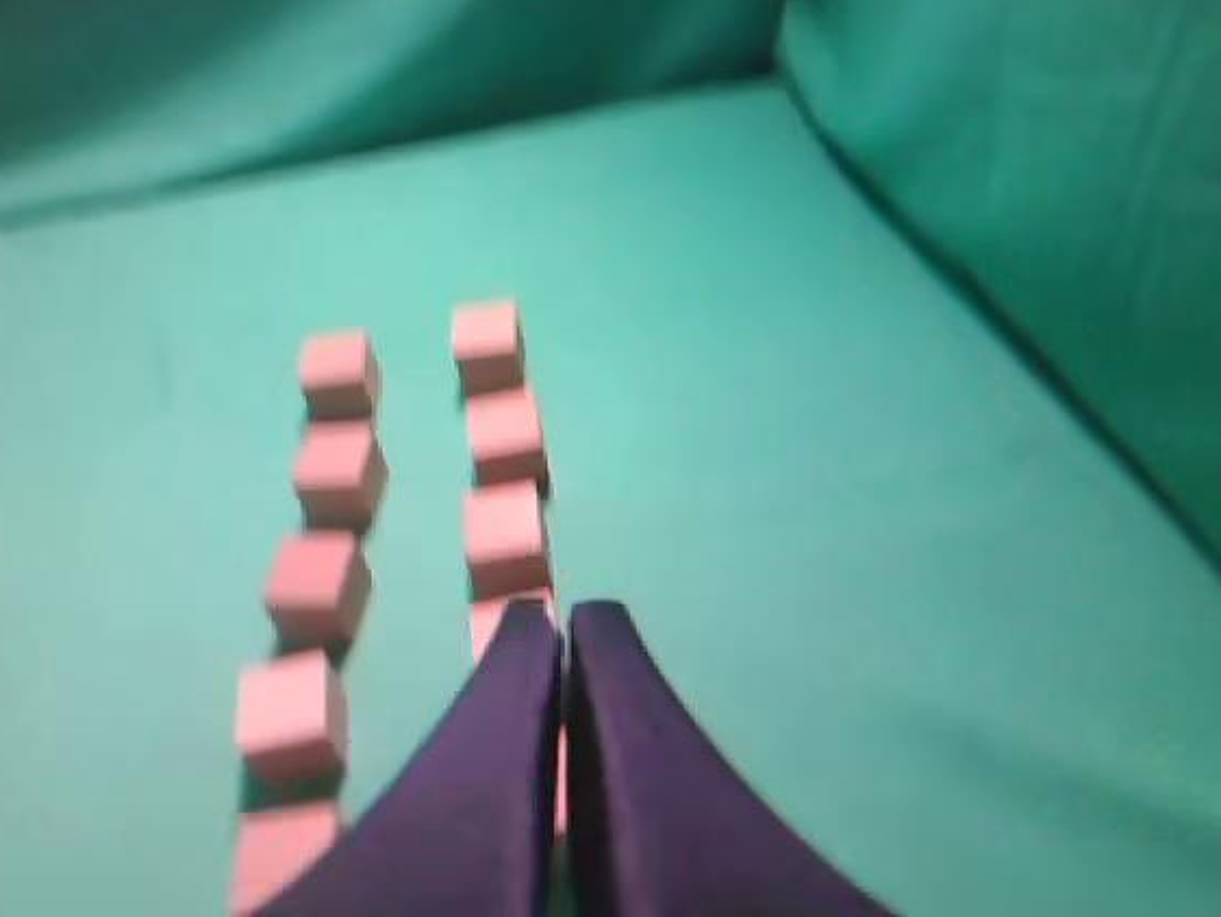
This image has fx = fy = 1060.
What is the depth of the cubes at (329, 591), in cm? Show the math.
True size ≈ 3.8 cm
Opposite edges: (268, 591), (368, 591)
Size in the image = 368 − 268 = 100 px
Depth = focal length × true size / size in the image = 1060 × 3.8 / 100 = 40.3 cm
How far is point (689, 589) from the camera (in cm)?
41.6
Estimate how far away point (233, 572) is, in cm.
44.4
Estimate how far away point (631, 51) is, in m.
0.730
